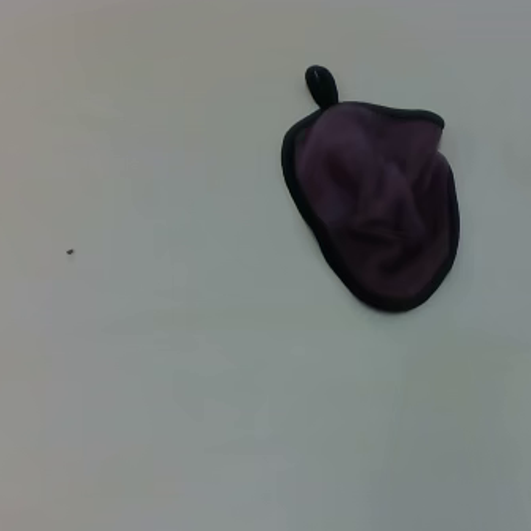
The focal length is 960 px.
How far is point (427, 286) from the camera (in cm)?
57.5
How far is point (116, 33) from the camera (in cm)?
69.0
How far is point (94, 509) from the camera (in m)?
0.500
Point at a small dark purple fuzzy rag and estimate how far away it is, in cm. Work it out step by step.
Position in the image: (367, 173)
Opposite edges: (283, 161), (458, 233)
Size in the image = √((458 − 283)² + (233 − 161)²) = 189 px
True size ≈ 12.5 cm
Distance = focal length × true size ÷ size in the image = 960 × 12.5 ÷ 189 = 63.5 cm
